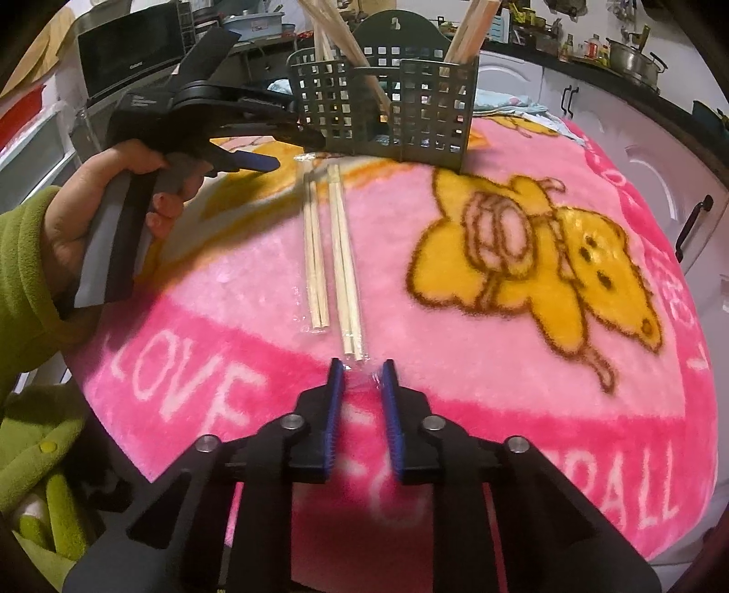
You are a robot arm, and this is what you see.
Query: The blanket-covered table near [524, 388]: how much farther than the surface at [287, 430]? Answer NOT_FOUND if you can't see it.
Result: About 3.9 cm.
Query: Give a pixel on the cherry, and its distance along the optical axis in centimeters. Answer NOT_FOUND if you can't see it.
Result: NOT_FOUND
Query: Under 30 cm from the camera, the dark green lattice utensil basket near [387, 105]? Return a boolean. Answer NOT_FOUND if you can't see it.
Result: True
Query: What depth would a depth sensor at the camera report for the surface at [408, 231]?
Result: About 18.2 cm.
